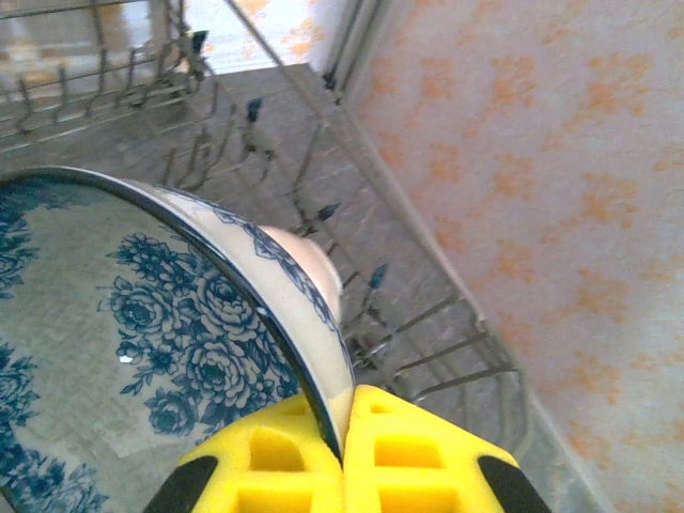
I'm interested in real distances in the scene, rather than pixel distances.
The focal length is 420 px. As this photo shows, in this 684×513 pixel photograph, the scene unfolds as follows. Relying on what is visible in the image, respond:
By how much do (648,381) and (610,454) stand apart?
0.11 meters

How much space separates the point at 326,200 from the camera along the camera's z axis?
460 mm

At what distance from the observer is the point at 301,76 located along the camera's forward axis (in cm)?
53.5

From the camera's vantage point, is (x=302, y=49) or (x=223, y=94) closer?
(x=223, y=94)

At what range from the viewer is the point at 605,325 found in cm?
40.2

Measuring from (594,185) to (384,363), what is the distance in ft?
0.82

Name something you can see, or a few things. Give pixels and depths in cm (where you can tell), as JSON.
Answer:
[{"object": "blue-and-white bowl", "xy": [159, 321], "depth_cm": 12.7}, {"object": "pale bowl", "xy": [312, 260]}]

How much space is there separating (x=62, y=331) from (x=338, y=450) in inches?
4.06

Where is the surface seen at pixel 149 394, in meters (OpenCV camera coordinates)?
(-0.063, 0.045, 0.132)

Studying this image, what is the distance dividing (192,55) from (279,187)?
147 millimetres

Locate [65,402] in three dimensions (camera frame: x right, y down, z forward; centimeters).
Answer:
(-8.7, 4.6, 12.8)

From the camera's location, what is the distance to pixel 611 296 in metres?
0.39

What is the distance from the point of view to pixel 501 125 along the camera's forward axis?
0.42 m

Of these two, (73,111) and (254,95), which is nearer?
(73,111)

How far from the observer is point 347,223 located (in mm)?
456

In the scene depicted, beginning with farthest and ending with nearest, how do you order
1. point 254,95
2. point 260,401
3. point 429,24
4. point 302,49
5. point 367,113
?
point 367,113 → point 302,49 → point 254,95 → point 429,24 → point 260,401

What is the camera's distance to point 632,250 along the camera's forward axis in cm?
36.0

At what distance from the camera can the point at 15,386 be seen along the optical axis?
0.12 m
